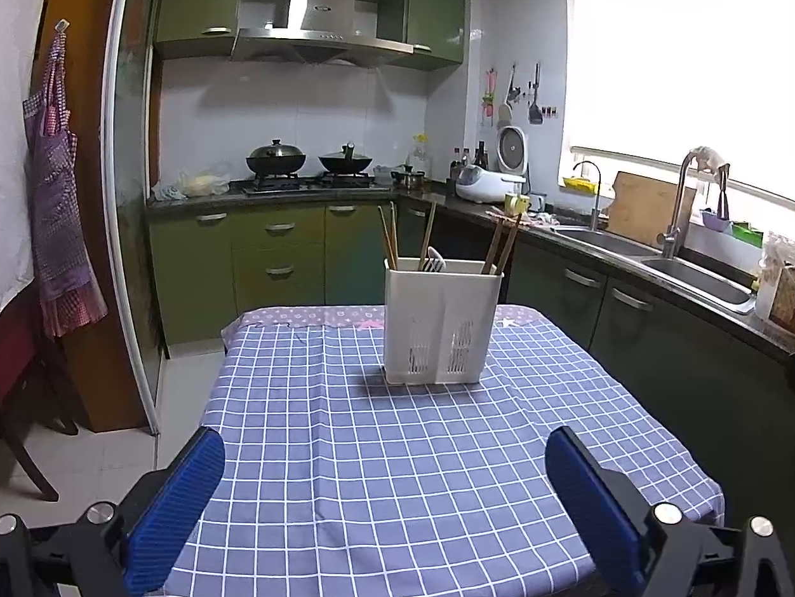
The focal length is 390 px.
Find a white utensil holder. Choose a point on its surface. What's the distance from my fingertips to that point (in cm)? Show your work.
Where the fingertips would meet: at (382, 425), depth ≈ 13.1 cm
White utensil holder: at (438, 318), depth ≈ 48.0 cm
Forward = object depth − fingertip depth = 48.0 − 13.1 = 34.9 cm
Right of the fingertips ≈ 6.8 cm
Down from the fingertips ≈ -4.1 cm
Straight-line distance = √(forward² + right² + down²) = √(34.9² + 6.8² + (-4.1)²) = 35.8 cm
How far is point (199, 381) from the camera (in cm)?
168.7
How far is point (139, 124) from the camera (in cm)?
138.8
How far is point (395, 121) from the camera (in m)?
2.362
